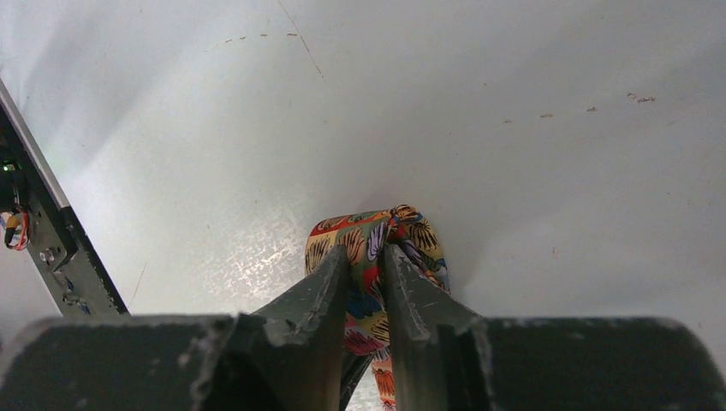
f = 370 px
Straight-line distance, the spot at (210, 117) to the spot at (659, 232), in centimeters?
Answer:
23.9 centimeters
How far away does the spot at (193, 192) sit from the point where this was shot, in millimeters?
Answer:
260 millimeters
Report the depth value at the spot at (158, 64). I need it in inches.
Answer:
9.5 inches
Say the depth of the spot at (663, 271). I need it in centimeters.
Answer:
13.9 centimeters
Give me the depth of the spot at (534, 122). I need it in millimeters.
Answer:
147 millimeters
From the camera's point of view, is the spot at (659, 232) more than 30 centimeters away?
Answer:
Nope
